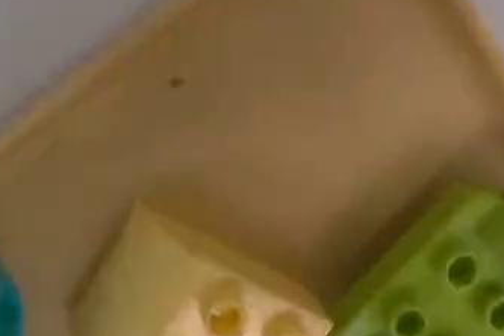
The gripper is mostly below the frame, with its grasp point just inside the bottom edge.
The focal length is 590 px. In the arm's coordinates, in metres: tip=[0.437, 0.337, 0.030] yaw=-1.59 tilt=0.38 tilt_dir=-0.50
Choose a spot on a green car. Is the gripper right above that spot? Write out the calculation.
Green car: pixel (456, 317)
Spot straight below the gripper: (217, 264)
Offset right in the image ≈ 0.053 m
Offset up in the image ≈ -0.016 m
Image right, in the arm's axes = (cos(yaw), sin(yaw)) = (cos(-1.59), sin(-1.59)) = (-0.019, -1.000)
Image up, in the arm's axes = (-sin(yaw), cos(yaw)) = (1.000, -0.019)
Move = offset right × image right + offset up × image up = 0.053 × (-0.019, -1.000) + (-0.016) × (1.000, -0.019) = (-0.017, -0.053) m
Goal = tip + move = (0.437, 0.337) + (-0.017, -0.053) = (0.420, 0.284) m
Length of the move = √((-0.017)² + (-0.053)²) = 0.056 m
Lined up (within 0.02 m)? 0.056 ≥ 0.02, so no
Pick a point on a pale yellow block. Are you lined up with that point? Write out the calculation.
Pale yellow block: pixel (200, 324)
Spot straight below the gripper: (217, 264)
Offset right in the image ≈ -0.004 m
Offset up in the image ≈ -0.013 m
Image right, in the arm's axes = (cos(yaw), sin(yaw)) = (cos(-1.59), sin(-1.59)) = (-0.019, -1.000)
Image up, in the arm's axes = (-sin(yaw), cos(yaw)) = (1.000, -0.019)
Move = offset right × image right + offset up × image up = -0.004 × (-0.019, -1.000) + (-0.013) × (1.000, -0.019) = (-0.013, 0.004) m
Goal = tip + move = (0.437, 0.337) + (-0.013, 0.004) = (0.424, 0.341) m
Length of the move = √((-0.013)² + 0.004²) = 0.014 m
Lined up (within 0.02 m)? 0.014 < 0.02, so yes
